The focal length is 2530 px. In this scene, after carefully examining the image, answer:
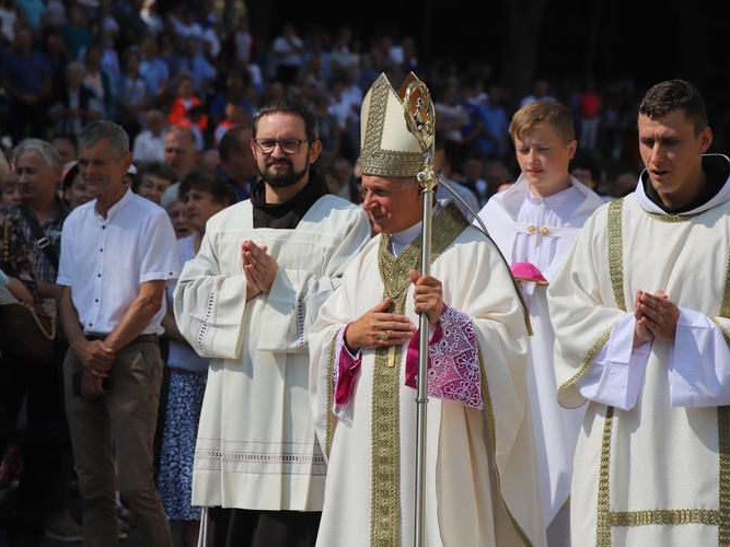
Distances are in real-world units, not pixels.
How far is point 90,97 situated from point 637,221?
72.7 feet

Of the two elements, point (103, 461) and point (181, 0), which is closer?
point (103, 461)

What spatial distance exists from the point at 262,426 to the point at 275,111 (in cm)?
153

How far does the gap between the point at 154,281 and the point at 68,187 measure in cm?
417

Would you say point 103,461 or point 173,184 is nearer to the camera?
point 103,461

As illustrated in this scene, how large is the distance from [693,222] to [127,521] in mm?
7634

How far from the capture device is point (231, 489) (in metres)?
11.7

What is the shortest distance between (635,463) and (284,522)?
244cm

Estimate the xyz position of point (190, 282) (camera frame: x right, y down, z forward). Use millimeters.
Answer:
(-845, 45, 12268)

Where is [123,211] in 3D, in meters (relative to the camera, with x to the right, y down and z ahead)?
(-1.32, -0.34, 13.79)

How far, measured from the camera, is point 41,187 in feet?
55.1

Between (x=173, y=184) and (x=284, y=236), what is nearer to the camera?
(x=284, y=236)

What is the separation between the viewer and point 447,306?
985 cm

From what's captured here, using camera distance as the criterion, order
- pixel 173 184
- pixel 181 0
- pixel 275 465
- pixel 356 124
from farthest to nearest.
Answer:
pixel 181 0 > pixel 356 124 > pixel 173 184 > pixel 275 465

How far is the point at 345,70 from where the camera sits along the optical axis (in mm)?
44311

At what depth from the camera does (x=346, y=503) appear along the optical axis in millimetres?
10312

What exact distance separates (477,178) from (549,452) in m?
18.3

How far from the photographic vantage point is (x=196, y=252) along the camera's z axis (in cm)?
1555

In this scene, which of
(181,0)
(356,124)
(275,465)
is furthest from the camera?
(181,0)

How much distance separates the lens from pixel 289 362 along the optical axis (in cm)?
1183

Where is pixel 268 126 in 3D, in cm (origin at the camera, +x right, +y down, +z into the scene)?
(-46, -70, 1200)

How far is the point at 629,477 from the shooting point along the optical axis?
9.68m

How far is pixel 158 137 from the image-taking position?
28.4 meters
